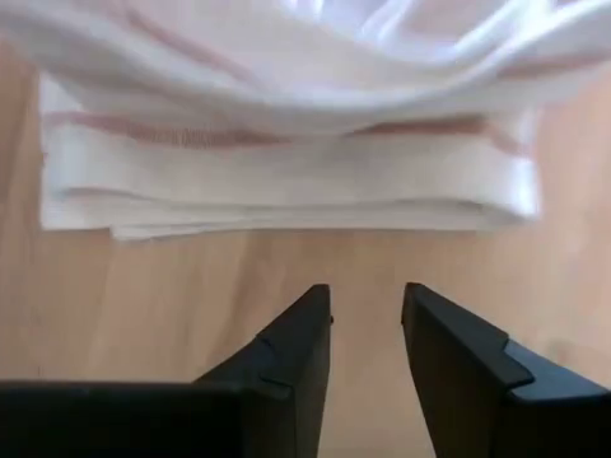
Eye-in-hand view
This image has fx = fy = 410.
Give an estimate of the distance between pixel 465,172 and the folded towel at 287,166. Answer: 60 millimeters or so.
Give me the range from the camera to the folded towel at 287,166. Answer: The depth is 144 millimeters.
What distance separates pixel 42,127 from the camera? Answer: Roughly 154 millimeters from the viewpoint.
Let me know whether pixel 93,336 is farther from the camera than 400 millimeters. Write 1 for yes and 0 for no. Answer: 0
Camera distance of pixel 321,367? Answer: Around 84 millimeters.
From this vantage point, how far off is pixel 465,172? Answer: About 133 millimeters.
